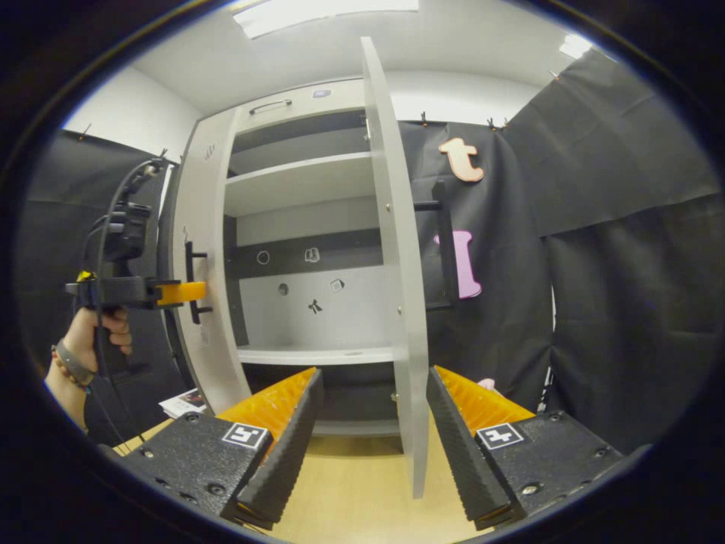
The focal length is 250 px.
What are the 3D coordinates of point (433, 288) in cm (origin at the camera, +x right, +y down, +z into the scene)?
(26.3, 6.8, 86.4)

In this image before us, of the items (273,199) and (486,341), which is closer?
(273,199)

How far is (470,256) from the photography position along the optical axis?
0.85 m

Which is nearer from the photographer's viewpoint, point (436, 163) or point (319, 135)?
point (319, 135)

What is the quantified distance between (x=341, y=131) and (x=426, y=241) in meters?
0.54

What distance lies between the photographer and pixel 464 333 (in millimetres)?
856

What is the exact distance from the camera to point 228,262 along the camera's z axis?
2.104ft

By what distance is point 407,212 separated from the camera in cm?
16.1

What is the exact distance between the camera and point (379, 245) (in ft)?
2.18

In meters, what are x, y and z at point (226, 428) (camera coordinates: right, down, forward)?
(-0.055, 0.068, 0.064)

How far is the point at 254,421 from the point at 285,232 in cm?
66.9

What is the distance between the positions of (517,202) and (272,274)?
3.280 ft

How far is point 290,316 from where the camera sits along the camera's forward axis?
2.263 feet

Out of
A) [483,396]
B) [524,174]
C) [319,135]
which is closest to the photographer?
[483,396]

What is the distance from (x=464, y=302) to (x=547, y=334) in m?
0.45

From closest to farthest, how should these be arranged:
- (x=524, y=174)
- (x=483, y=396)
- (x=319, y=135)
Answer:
1. (x=483, y=396)
2. (x=319, y=135)
3. (x=524, y=174)

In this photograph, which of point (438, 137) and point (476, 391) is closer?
point (476, 391)

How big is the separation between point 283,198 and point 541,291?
3.349 ft

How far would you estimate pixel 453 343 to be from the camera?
859 mm

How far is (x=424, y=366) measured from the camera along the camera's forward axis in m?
0.15

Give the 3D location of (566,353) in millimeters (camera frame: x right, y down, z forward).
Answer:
(852, 383, 684)

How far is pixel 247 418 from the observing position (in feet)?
0.27

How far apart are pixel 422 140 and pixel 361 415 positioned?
1197mm
